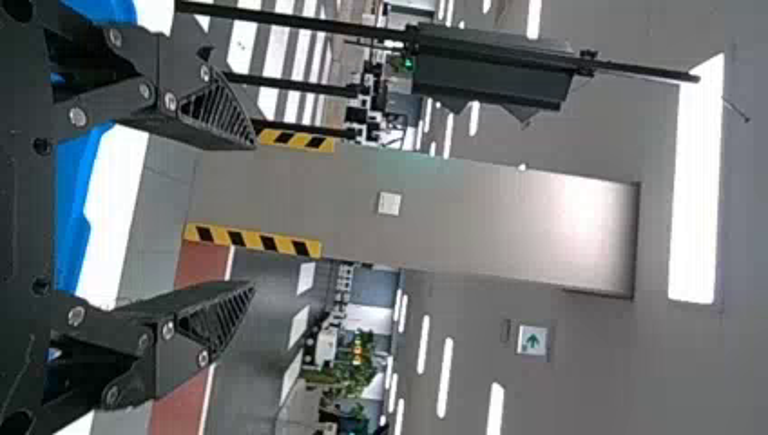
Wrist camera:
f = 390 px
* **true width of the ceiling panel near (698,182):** 22 cm
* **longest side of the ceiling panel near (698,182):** 123 cm
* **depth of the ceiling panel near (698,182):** 196 cm
